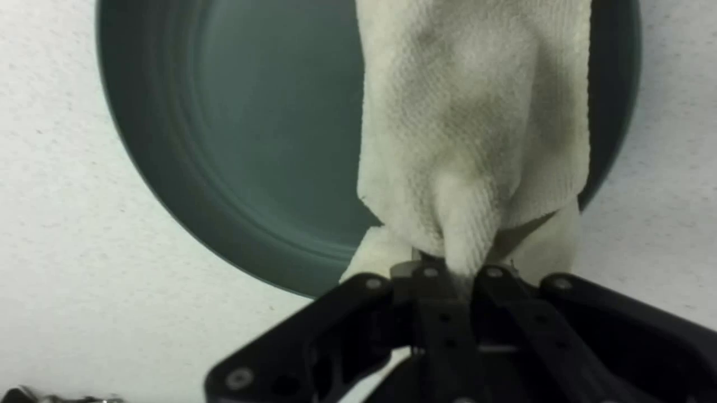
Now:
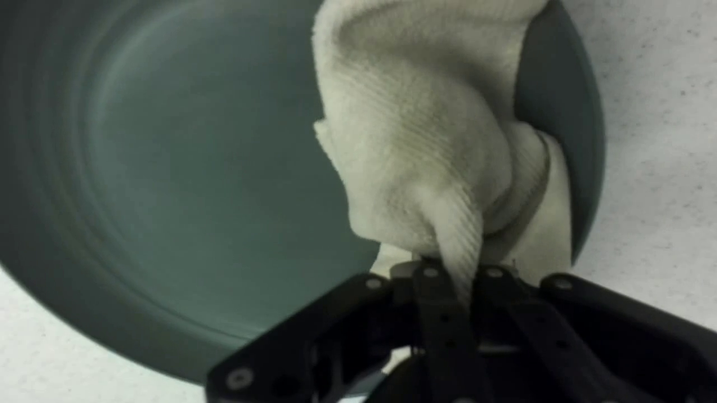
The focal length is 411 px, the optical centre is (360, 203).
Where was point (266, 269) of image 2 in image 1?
[344, 180]
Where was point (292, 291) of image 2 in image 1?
[360, 206]
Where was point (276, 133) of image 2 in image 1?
hidden
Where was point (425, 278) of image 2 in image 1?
on the gripper
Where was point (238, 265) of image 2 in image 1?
[322, 172]
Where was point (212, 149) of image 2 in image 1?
[336, 57]
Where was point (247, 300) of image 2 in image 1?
[318, 208]
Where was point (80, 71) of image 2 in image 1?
out of view
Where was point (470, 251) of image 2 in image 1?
moved
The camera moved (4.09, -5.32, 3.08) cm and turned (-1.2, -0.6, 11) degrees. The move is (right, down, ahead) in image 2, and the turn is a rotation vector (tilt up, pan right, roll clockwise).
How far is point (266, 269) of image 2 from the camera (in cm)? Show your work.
Match in image 1: (344, 180)
Lens distortion: small
With the camera's turn undone = (344, 180) rotated by (1.2, 0.6, -11) degrees = (343, 174)
Shift in y = 174 - 269 = -95 px
Pixels from centre = 174 - 203 = -29 px
Depth = (focal length * move down - pixels from centre * move ahead) / shift = (411 * (-5.32) - (-29) * 3.08) / (-95) = (-2186.52 - (-89.32)) / (-95) = -2097.2 / (-95) = 22.1 cm
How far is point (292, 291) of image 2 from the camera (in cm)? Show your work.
Match in image 1: (360, 206)
Lens distortion: small
With the camera's turn undone = (360, 206) rotated by (1.2, 0.6, -11) degrees = (364, 197)
Shift in y = 197 - 291 = -94 px
Pixels from centre = 197 - 203 = -6 px
Depth = (focal length * move down - pixels from centre * move ahead) / shift = (411 * (-5.32) - (-6) * 3.08) / (-94) = (-2186.52 - (-18.48)) / (-94) = -2168.04 / (-94) = 23.1 cm
